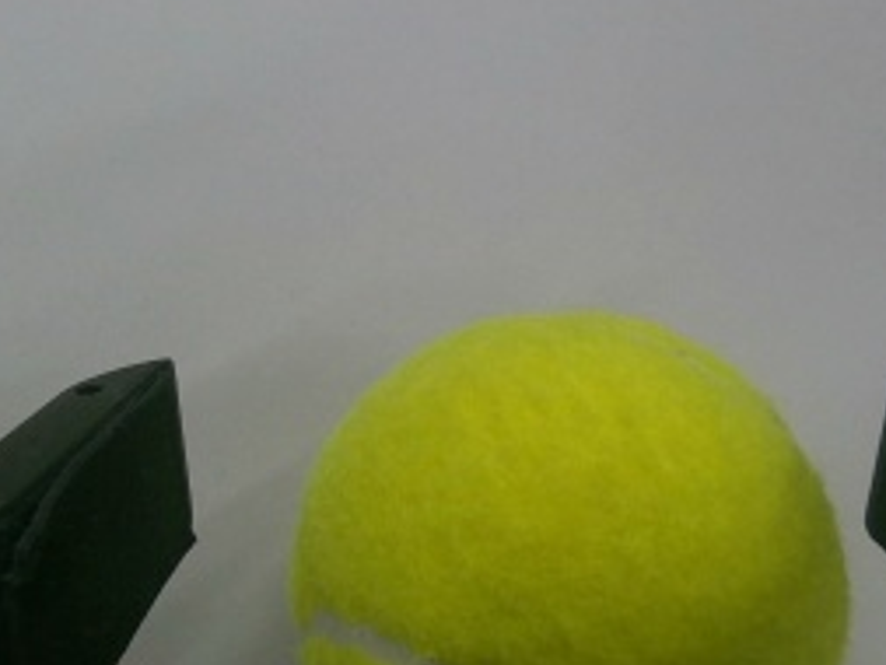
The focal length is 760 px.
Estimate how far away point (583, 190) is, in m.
0.171
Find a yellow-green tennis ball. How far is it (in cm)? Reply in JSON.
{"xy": [569, 568], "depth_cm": 6.7}
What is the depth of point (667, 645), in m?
0.067
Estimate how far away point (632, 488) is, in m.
0.069
